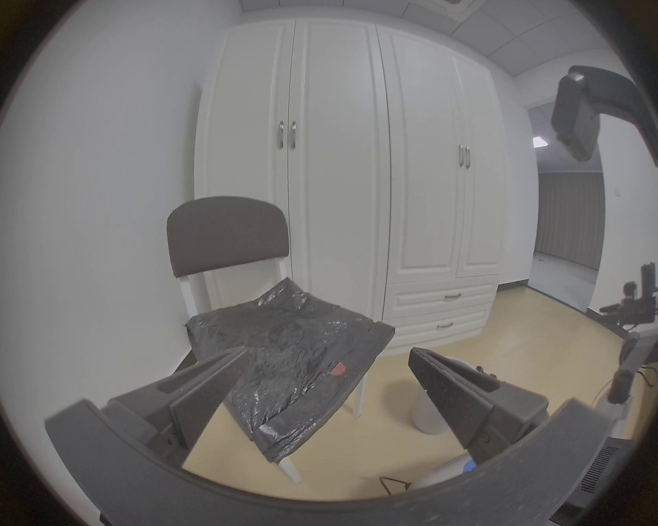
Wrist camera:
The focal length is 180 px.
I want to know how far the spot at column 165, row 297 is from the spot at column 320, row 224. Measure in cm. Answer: 79.7cm.
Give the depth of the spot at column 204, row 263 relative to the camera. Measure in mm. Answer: 425mm.
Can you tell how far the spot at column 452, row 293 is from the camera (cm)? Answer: 80.6cm.
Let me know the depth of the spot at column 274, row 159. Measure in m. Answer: 0.589m.
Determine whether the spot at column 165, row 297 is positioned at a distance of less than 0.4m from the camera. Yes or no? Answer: No.
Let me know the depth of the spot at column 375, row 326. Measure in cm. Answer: 44.0cm.
